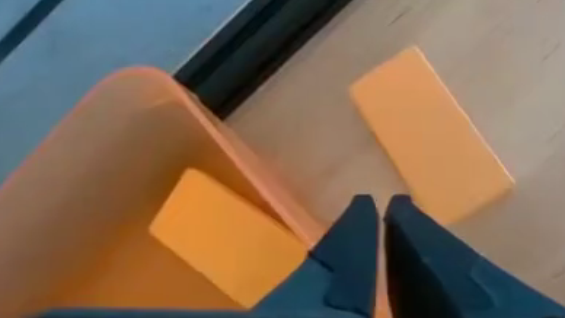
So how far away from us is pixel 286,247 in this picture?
Roughly 0.172 m
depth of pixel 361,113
Roughly 0.190 m
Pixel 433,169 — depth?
Roughly 0.168 m
